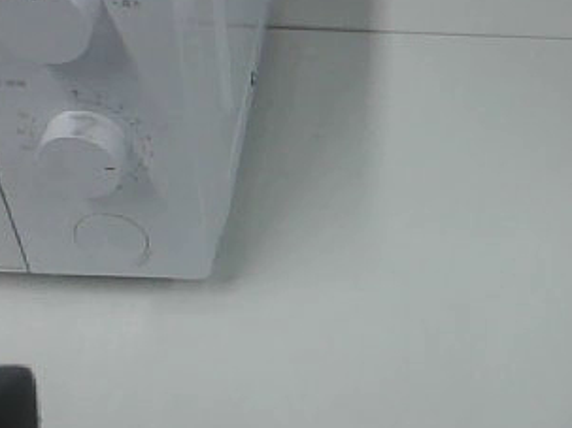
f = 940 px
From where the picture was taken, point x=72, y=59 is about 367 mm away.
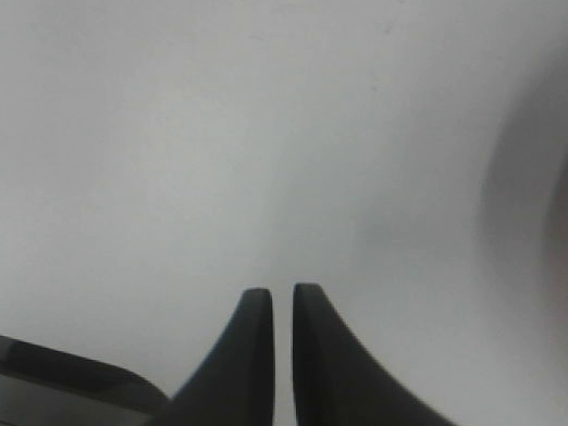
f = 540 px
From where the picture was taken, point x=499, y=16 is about 198 mm away.
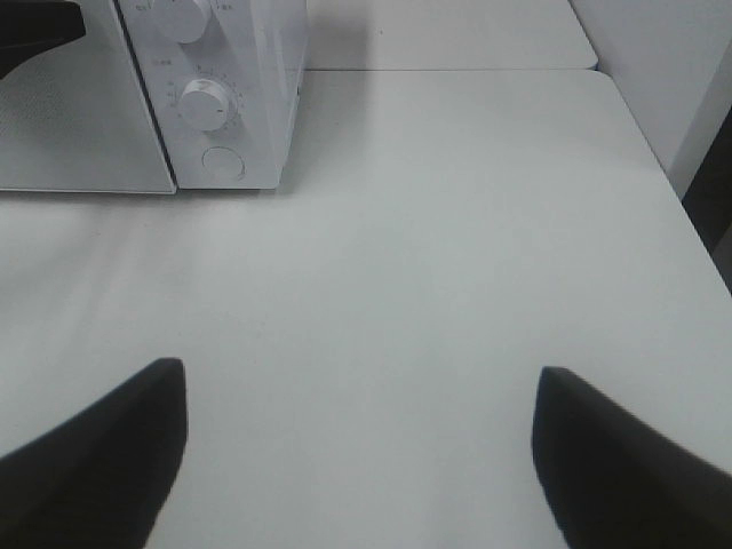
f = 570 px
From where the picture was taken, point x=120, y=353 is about 411 mm away.
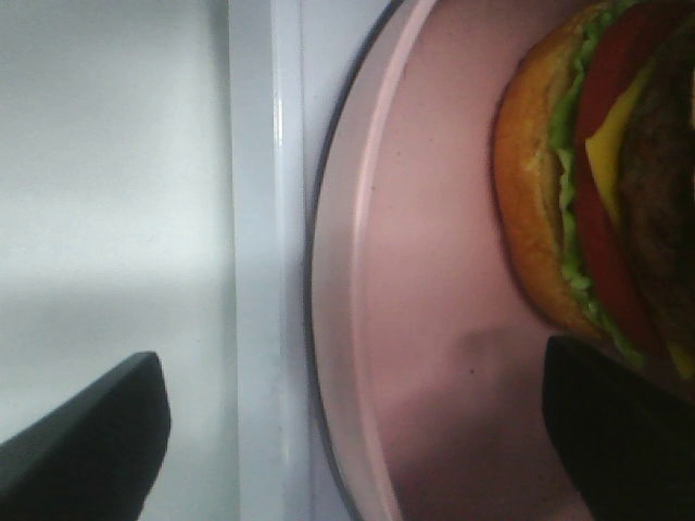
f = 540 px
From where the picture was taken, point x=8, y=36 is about 141 mm away.
